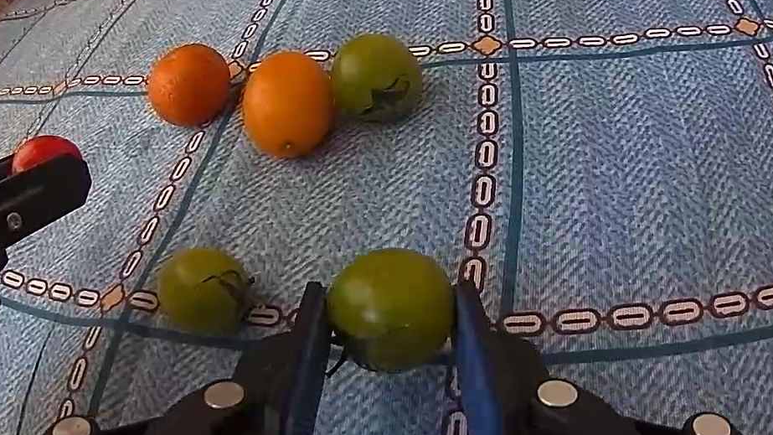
1. To help someone find the small red tomato at (43,147), should I tell them to look left of the green tomato at (393,309) in the image?
yes
2. From the camera's viewpoint, on which side of the small red tomato at (43,147) is the green tomato at (393,309) not located: left or right?
left
